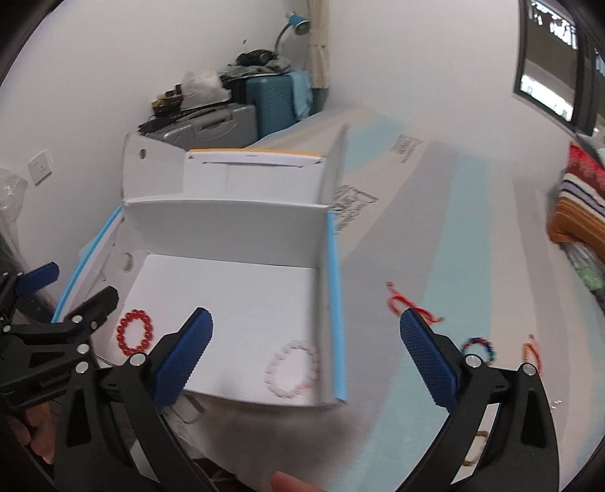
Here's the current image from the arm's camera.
Relative to the camera, the spot at (312, 145) sits at a depth of 797mm.
From the camera's viewpoint, the farther of the spot at (276, 196) and the spot at (297, 419) is the spot at (276, 196).
Measured from the camera, the spot at (378, 428) is 209mm away.
distance from the spot at (297, 419) to the spot at (312, 145) is roughly 814mm
